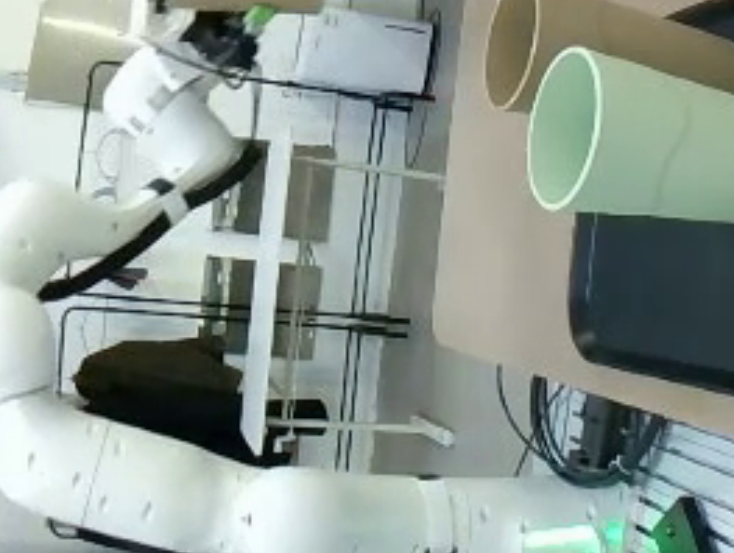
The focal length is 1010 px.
Query: Can you tell if the spot at pixel (213, 420) is more than 2 m away from the camera?
Result: yes
Query: Could you work out the distance between the spot at pixel (280, 434) and the spot at pixel (355, 90) in m? Digits only.
Result: 1.56
Query: From this vantage point, how far off is the spot at pixel (330, 280) in m? Digits only.
Result: 4.59
